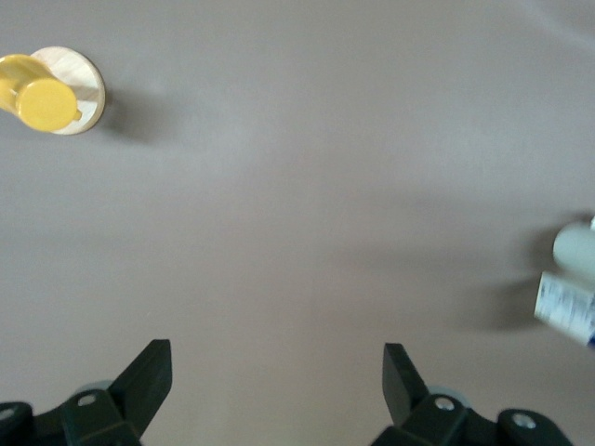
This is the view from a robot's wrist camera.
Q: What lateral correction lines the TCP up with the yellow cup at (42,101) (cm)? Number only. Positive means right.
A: -29.2
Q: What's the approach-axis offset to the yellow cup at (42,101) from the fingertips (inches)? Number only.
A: 10.7
